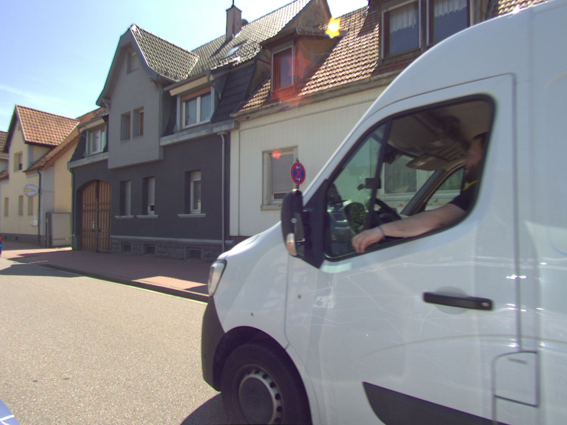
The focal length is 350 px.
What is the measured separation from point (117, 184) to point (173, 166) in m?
4.09

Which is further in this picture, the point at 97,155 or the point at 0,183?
the point at 0,183

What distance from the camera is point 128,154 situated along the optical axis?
46.9 ft

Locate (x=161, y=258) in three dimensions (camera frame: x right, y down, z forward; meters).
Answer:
(-4.75, 1.73, 13.38)

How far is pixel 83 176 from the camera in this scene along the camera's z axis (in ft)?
56.7

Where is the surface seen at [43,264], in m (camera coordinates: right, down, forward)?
(-9.09, 1.91, 12.77)

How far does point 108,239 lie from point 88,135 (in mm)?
5561

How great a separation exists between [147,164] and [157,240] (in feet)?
10.1

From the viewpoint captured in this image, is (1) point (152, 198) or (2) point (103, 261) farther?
(1) point (152, 198)

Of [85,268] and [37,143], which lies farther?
[37,143]

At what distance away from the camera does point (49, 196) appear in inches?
808

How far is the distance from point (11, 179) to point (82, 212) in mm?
10881

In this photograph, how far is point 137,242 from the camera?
1433cm

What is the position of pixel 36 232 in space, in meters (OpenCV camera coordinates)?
(-15.26, 1.22, 20.76)

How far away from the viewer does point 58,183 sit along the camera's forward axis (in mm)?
20973

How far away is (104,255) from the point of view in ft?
53.0

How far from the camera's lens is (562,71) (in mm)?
1438

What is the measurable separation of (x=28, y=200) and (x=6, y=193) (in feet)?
15.2

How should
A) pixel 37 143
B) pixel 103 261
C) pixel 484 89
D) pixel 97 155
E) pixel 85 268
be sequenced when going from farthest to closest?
pixel 37 143, pixel 97 155, pixel 103 261, pixel 85 268, pixel 484 89

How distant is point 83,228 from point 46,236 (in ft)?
14.6

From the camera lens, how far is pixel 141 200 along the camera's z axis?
1413cm

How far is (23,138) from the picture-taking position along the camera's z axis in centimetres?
2183

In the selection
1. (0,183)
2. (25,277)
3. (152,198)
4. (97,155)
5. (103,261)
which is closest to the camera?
(25,277)
